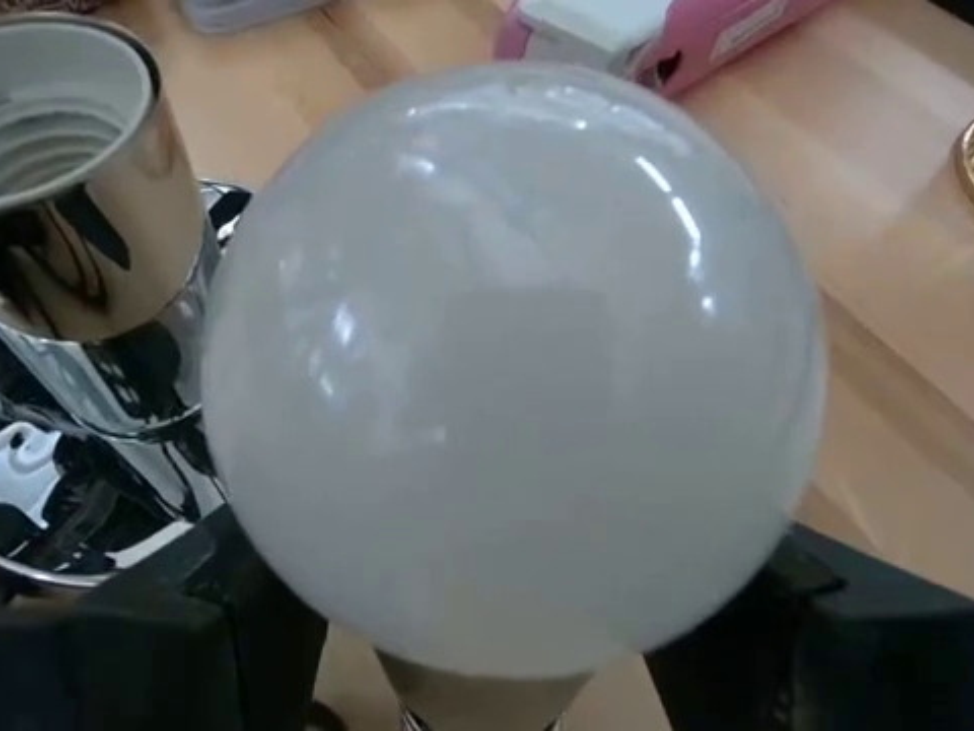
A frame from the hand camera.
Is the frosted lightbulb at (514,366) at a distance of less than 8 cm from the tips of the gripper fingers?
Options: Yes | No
Yes
